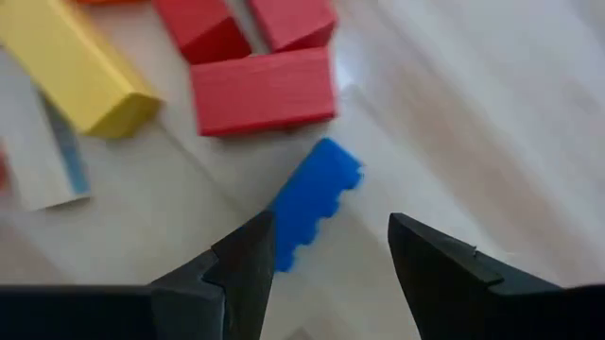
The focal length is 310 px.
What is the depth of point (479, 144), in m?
0.16
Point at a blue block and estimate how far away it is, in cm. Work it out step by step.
Pixel: (317, 212)
Edges: (282, 188), (320, 218)
Size in pixels = sqrt((320 - 282)^2 + (218 - 188)^2) = 48 px
Physical size: about 2.1 cm
Depth = focal length * physical size / size in pixels = 310 * 2.1 / 48 = 13.6 cm
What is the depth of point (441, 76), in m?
0.16
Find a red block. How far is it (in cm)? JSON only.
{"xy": [263, 92], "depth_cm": 12.7}
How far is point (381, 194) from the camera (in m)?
0.16
